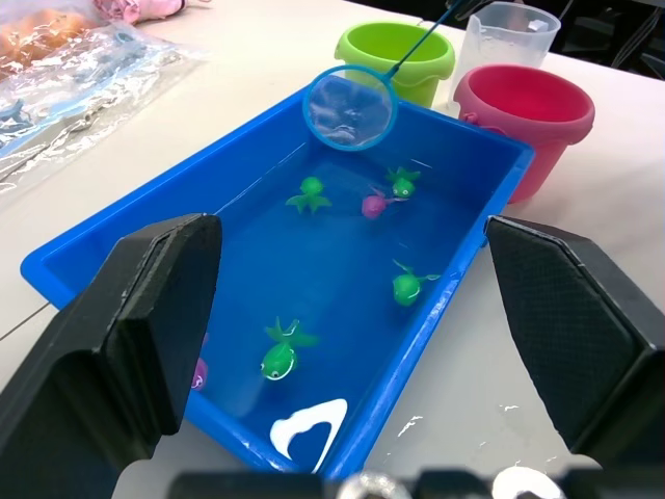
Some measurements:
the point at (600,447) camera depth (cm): 6
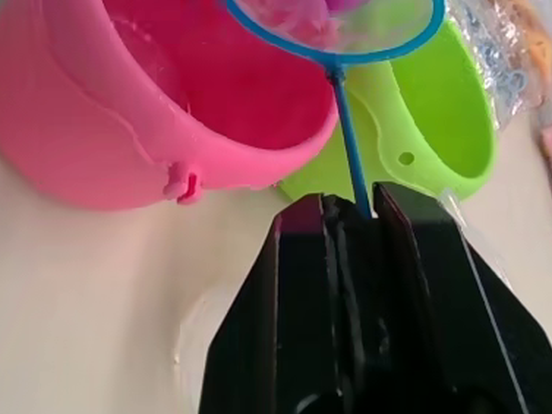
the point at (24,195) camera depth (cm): 20
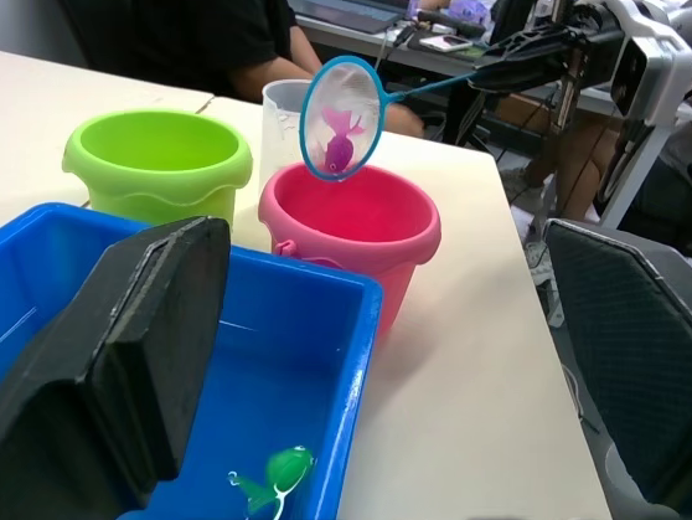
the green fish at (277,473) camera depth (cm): 22
